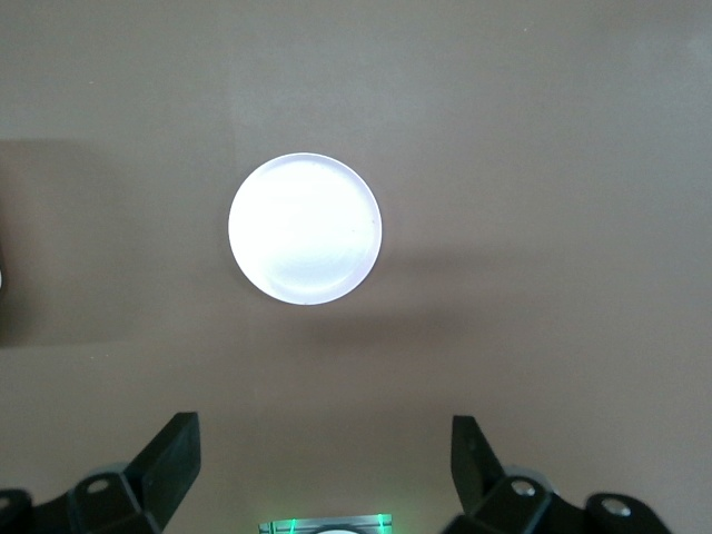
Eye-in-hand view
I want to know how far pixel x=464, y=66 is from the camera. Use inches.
19.7 inches

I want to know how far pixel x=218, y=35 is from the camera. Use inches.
19.2 inches

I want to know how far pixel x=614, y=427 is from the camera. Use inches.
23.9 inches

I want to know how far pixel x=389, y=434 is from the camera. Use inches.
23.6 inches

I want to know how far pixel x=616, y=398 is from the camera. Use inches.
23.5 inches

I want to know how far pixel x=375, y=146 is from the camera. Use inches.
20.4 inches

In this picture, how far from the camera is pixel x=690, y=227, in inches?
21.5 inches

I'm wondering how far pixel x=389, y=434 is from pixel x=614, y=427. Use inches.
12.6 inches

